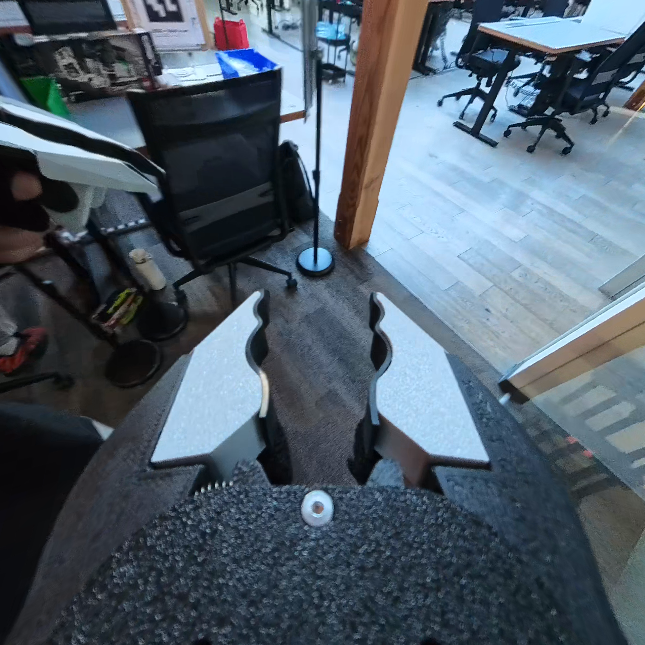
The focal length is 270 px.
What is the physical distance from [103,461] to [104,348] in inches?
65.73

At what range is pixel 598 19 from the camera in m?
2.73

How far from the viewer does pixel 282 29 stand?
4942 millimetres

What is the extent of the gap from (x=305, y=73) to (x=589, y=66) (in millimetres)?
3042

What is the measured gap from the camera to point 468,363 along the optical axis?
4.667 ft

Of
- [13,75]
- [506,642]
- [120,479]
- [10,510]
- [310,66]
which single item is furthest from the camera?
[310,66]

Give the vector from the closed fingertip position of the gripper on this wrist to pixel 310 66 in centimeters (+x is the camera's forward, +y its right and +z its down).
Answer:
(75.4, -4.0, -84.4)

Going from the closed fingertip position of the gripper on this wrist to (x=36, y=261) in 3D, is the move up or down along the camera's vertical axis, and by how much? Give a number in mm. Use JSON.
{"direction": "up", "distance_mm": 354}

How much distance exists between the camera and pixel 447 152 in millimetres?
2703

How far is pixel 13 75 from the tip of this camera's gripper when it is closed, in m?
1.12

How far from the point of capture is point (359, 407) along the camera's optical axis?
4.160 ft

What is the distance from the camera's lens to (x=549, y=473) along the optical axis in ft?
0.19

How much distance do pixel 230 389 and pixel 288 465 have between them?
1.18m

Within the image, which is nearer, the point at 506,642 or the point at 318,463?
the point at 506,642

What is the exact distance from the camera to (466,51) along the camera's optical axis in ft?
9.47

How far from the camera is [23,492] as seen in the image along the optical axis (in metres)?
0.18

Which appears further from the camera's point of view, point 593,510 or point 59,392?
point 59,392

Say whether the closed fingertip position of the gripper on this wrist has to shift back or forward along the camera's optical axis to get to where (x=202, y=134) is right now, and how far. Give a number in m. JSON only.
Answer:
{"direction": "forward", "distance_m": 0.642}

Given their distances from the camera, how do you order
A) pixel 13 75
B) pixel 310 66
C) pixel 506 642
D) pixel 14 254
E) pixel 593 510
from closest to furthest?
pixel 506 642
pixel 14 254
pixel 13 75
pixel 310 66
pixel 593 510

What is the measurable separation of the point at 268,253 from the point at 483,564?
186.6cm

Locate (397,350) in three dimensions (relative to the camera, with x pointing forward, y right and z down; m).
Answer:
(0.093, 0.026, 0.010)

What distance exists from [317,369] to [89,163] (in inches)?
48.69

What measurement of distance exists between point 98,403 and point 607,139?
525.1cm

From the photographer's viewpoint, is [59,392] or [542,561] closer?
[542,561]

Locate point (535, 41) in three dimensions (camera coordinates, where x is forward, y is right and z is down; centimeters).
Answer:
(221.5, 174.4, -230.2)

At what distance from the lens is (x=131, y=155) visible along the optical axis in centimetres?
21.8

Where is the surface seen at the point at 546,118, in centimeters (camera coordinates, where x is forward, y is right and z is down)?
(276.4, 228.7, -208.4)
